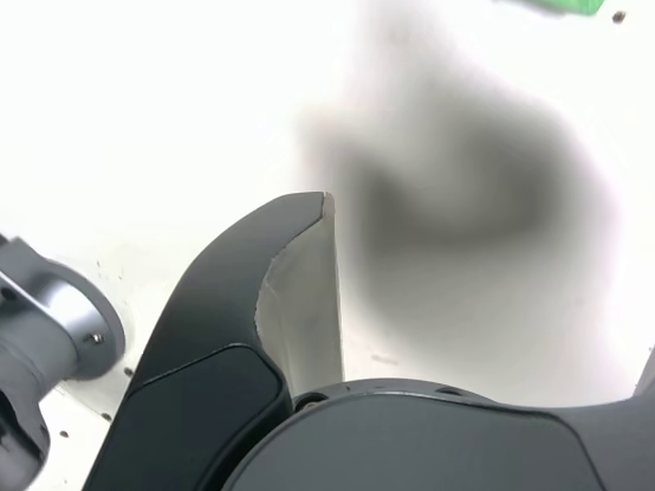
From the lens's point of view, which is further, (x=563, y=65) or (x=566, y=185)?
(x=566, y=185)

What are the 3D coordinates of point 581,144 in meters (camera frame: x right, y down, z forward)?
(0.114, -0.045, 0.204)

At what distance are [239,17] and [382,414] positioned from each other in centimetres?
20.4

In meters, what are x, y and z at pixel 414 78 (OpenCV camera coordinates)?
(0.039, -0.075, 0.207)

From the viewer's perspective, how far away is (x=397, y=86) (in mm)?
211

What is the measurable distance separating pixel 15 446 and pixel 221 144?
21.2 centimetres

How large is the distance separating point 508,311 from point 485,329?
0.018 metres

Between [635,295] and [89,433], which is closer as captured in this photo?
[635,295]

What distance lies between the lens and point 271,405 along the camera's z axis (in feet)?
0.213

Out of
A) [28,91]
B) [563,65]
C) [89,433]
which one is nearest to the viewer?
[563,65]

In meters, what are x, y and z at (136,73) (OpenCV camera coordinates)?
(-0.099, -0.089, 0.236)

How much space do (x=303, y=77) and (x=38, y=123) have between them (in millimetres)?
163

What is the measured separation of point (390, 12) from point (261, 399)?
0.182 meters

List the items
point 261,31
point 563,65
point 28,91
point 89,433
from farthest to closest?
point 89,433, point 28,91, point 261,31, point 563,65

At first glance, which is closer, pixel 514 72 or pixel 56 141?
pixel 514 72

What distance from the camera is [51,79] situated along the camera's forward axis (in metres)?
0.249

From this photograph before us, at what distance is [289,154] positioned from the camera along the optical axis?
0.784 ft

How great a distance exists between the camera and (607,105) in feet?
0.638

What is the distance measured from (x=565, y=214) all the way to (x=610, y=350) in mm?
90

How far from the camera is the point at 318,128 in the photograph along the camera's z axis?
0.229m

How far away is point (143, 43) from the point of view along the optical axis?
22.8cm

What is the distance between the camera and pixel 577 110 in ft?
0.650

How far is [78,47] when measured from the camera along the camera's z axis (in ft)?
0.776
